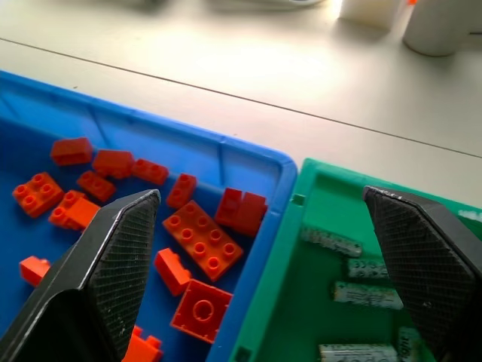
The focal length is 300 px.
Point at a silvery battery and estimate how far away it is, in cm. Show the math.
Pixel: (360, 268)
Endpoints: (367, 277), (368, 259)
Size in pixels = √((368 − 367)² + (277 − 259)²) = 18 px
True size ≈ 1.2 cm
Depth = focal length × true size ÷ size in pixels = 300 × 1.2 ÷ 18 = 20.0 cm
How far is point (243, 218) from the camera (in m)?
0.223
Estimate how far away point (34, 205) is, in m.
0.240
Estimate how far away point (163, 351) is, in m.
0.181
